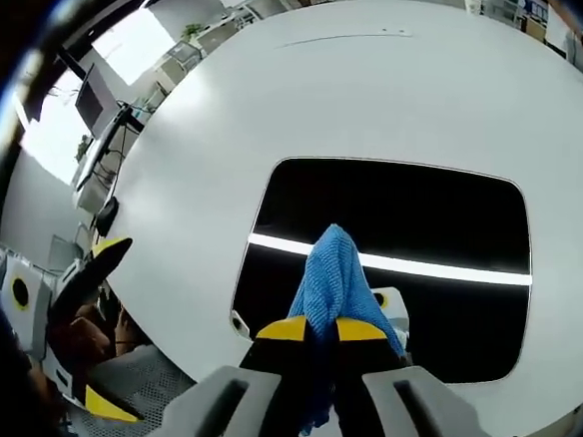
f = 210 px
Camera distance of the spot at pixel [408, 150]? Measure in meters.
0.152
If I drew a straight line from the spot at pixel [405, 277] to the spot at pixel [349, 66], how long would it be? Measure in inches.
11.2
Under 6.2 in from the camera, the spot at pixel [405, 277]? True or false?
true
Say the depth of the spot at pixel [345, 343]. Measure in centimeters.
7.3
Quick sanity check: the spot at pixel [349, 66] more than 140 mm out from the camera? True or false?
true
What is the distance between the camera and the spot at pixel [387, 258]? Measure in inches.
4.9
